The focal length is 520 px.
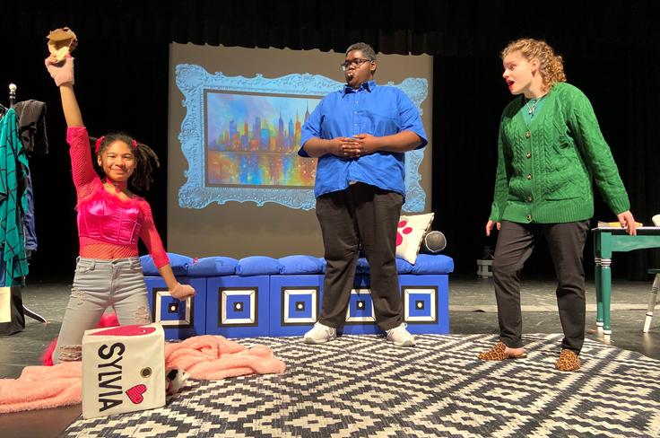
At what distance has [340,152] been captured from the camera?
2.36 metres

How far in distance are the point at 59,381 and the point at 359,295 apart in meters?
1.46

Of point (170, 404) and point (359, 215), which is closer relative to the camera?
point (170, 404)

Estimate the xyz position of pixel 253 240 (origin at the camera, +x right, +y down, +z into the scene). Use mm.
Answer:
(-858, 236, 5789)

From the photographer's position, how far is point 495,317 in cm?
340

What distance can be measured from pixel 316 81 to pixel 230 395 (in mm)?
4701

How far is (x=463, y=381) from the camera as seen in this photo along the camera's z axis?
176 centimetres

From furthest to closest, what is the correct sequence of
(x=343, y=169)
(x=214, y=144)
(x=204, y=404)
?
(x=214, y=144) > (x=343, y=169) > (x=204, y=404)

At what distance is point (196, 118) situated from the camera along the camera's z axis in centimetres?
555

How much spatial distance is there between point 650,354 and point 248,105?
442 cm

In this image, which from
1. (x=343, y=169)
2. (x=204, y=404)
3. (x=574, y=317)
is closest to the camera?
(x=204, y=404)

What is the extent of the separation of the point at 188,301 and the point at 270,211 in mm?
3267

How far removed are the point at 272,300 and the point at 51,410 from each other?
125 cm

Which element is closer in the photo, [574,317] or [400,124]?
[574,317]

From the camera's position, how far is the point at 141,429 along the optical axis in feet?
4.18

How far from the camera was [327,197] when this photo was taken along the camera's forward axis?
2.46 meters

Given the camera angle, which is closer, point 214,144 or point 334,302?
point 334,302

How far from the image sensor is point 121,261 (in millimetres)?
1799

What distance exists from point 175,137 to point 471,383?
460 cm

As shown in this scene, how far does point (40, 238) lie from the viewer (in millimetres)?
6602

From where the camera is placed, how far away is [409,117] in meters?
2.46

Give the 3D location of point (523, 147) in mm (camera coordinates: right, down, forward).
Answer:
(782, -288, 2092)

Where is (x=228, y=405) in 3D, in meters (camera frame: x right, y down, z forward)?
(-0.29, 0.53, 1.47)
